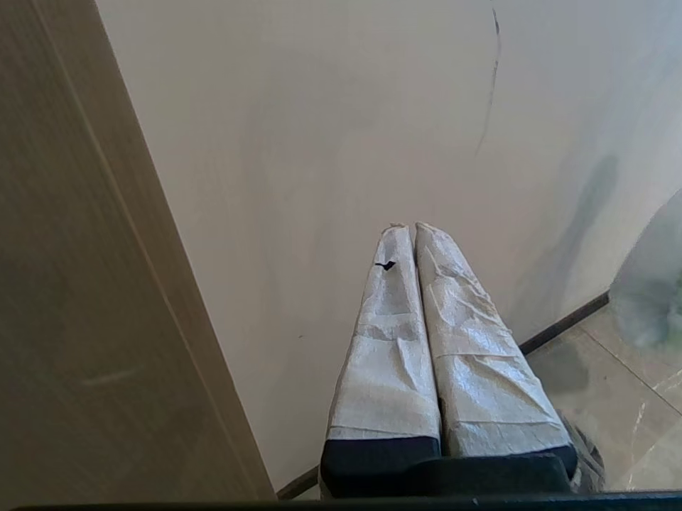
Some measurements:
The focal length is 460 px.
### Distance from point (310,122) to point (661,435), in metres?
0.975 m

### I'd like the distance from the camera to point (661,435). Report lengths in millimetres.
899 mm

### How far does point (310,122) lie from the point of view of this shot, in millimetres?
409 mm

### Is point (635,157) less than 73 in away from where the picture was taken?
yes

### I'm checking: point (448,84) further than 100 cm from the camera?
no

